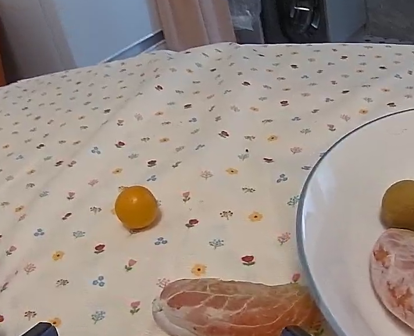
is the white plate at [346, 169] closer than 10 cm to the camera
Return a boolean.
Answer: False
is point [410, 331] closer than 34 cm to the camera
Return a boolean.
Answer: True
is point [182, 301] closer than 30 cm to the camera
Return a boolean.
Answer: True
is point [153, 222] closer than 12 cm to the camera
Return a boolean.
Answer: False
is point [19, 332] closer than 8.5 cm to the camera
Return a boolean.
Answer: False
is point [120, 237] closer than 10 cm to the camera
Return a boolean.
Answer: False
